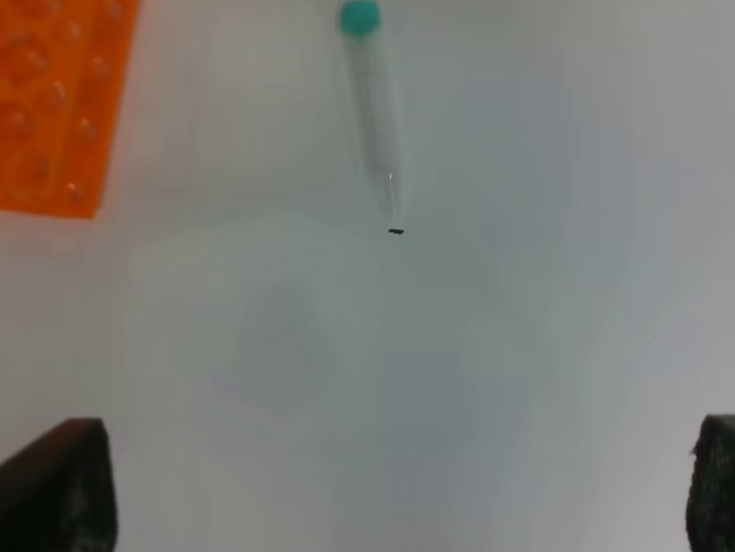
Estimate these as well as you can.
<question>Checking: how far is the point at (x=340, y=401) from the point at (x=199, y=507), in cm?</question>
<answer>Best guess: 8.6 centimeters.</answer>
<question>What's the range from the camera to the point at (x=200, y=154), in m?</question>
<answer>0.429 meters or so.</answer>
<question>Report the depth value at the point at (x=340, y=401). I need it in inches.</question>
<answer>Maybe 15.5 inches.</answer>
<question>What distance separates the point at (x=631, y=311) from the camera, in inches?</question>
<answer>About 15.4 inches.</answer>
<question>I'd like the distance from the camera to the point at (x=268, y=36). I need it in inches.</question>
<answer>Around 17.4 inches.</answer>
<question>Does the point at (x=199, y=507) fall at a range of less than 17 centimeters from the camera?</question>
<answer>Nope</answer>
